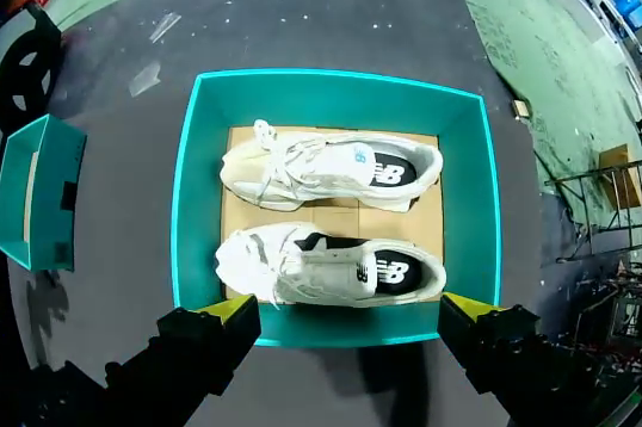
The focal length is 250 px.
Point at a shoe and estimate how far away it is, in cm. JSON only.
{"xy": [289, 261], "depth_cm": 27.6}
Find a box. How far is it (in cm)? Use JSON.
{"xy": [341, 216], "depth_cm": 37.5}
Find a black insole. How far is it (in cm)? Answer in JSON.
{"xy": [395, 172], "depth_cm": 34.7}
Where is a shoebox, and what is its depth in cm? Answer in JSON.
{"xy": [458, 214], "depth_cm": 35.3}
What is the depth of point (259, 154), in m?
0.301
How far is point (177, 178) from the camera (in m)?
0.220
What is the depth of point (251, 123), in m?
0.361
